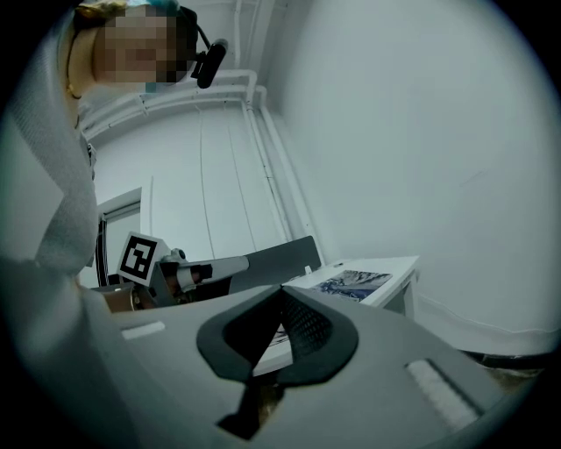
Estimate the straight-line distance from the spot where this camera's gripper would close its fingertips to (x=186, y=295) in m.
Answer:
0.13

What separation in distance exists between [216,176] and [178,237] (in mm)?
569

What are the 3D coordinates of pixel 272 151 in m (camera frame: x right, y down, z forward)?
(-0.118, -0.690, 1.222)

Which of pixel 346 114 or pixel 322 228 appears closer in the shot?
pixel 346 114

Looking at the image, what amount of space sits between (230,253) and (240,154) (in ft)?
2.92

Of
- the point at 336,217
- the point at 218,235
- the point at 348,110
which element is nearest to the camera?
the point at 348,110

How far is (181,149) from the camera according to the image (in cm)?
99.1

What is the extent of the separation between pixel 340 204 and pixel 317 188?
30.2cm

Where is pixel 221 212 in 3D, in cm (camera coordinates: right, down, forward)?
(-47.9, -6.3, 95.5)

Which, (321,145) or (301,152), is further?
(301,152)

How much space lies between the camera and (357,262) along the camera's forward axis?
2.408 ft

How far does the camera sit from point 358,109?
1.896 feet

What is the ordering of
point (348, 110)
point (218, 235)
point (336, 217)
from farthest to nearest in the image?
point (336, 217) → point (218, 235) → point (348, 110)

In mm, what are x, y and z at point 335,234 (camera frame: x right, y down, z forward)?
(429, 115, 1066)

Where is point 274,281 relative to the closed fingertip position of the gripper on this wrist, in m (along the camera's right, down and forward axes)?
(-0.053, 0.336, 0.706)

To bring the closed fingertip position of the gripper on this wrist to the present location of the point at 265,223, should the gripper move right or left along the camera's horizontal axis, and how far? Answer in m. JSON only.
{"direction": "left", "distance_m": 0.141}

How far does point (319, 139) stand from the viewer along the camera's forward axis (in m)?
0.97

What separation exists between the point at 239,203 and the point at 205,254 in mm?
466

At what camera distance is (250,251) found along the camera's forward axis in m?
0.94

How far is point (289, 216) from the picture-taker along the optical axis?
1.07 meters

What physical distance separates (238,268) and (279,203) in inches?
33.84

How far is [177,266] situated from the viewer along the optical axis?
0.13m

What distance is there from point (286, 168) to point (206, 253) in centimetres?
93.4

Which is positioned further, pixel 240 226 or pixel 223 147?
pixel 223 147

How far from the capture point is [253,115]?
123.3cm

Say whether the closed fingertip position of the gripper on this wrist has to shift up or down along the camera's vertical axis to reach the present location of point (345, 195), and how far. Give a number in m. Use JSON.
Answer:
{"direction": "up", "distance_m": 0.229}

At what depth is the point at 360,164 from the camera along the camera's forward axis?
0.70 m
